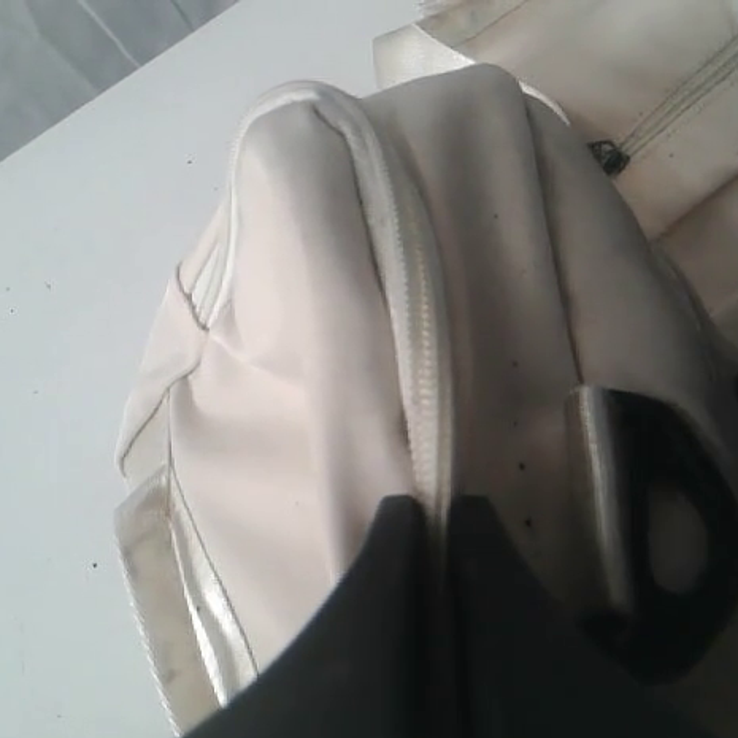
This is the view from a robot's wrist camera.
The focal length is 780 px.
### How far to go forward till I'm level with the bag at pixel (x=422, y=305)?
22 millimetres.

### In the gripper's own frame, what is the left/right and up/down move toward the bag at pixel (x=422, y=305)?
2 millimetres left / 33 millimetres up.

